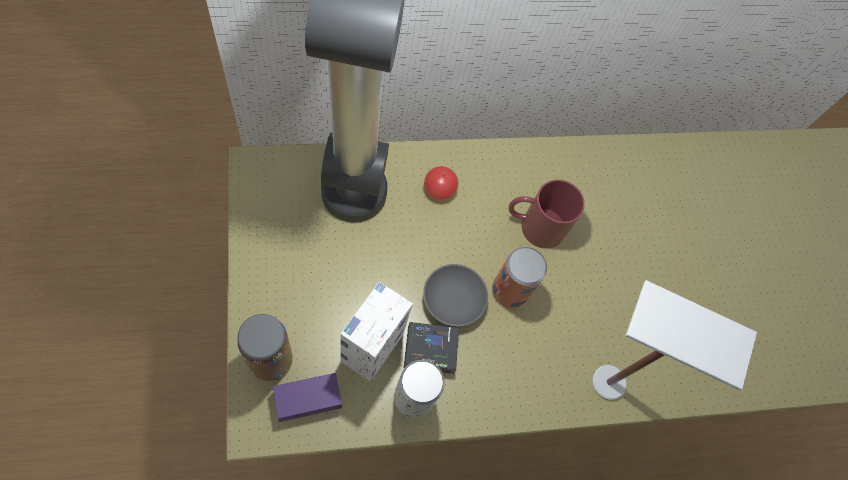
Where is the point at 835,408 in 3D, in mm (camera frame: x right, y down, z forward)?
(1174, 481, 1972)

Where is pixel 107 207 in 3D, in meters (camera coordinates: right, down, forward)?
(-0.902, -0.093, 1.970)

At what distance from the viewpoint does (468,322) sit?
1.138 meters

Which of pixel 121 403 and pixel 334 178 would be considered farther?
pixel 121 403

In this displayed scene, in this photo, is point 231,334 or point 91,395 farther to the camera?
point 91,395

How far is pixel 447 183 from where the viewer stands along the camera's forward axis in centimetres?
120.9

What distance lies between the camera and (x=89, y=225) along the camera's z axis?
1943mm

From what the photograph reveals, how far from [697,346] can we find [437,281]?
451 mm

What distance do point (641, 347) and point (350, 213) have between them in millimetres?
550

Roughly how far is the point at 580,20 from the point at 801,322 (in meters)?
0.678

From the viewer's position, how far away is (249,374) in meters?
1.094

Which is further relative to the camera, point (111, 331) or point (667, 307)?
point (111, 331)

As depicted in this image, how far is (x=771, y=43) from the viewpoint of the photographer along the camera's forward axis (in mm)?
1410

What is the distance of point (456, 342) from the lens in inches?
44.15

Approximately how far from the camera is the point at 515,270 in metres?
1.083

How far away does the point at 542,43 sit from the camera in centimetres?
133.4

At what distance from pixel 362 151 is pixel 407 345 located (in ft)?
1.048

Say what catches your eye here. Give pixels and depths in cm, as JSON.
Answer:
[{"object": "mug", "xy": [556, 206], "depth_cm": 124.9}, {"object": "box", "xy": [374, 331], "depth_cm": 97.5}]
